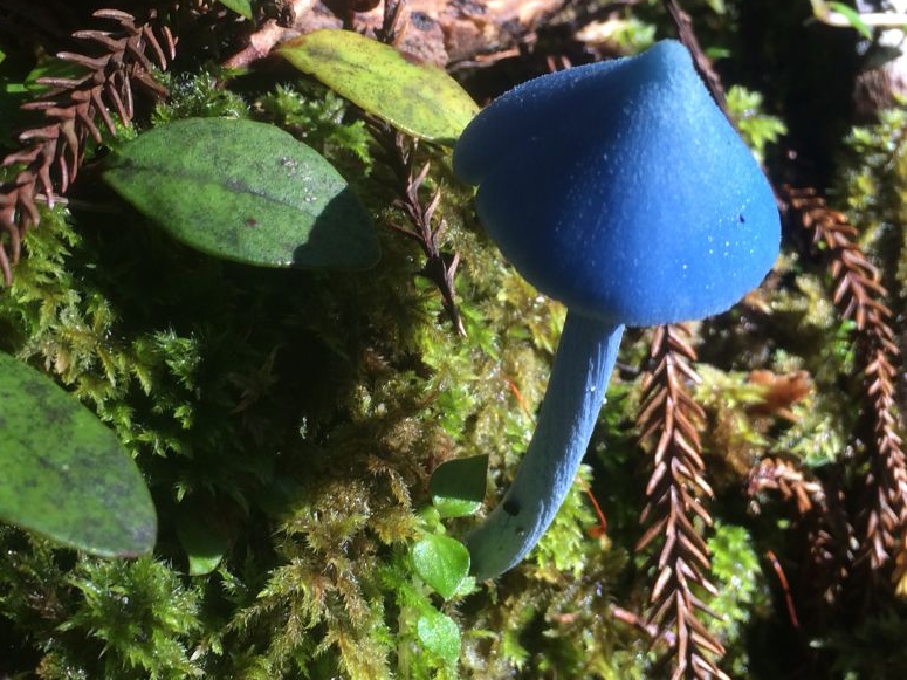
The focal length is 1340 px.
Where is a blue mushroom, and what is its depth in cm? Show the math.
Position in the image: (607, 238)
Endpoints: (504, 570), (664, 41)
Apparent span = √((664 - 504)² + (570 - 41)²) = 553 px
True span ≈ 5.3 cm
Distance = focal length · true span / apparent span = 1340 · 5.3 / 553 = 12.8 cm
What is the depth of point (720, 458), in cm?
18.8
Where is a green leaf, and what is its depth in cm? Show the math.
Position in the image: (245, 196)
Endpoints: (116, 151), (376, 238)
Apparent span = √((376 - 116)² + (238 - 151)²) = 274 px
True span ≈ 2.9 cm
Distance = focal length · true span / apparent span = 1340 · 2.9 / 274 = 14.2 cm
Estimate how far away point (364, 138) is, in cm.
16.9
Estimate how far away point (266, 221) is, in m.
0.141
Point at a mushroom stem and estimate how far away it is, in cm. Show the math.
Position in the image: (550, 446)
Endpoints: (492, 577), (606, 322)
Apparent span = √((606 - 492)² + (577 - 322)²) = 279 px
True span ≈ 3.1 cm
Distance = focal length · true span / apparent span = 1340 · 3.1 / 279 = 14.9 cm
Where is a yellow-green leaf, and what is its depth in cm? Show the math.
Position in the image: (384, 83)
Endpoints: (288, 41), (468, 121)
Apparent span = √((468 - 288)² + (121 - 41)²) = 197 px
True span ≈ 2.4 cm
Distance = focal length · true span / apparent span = 1340 · 2.4 / 197 = 16.3 cm
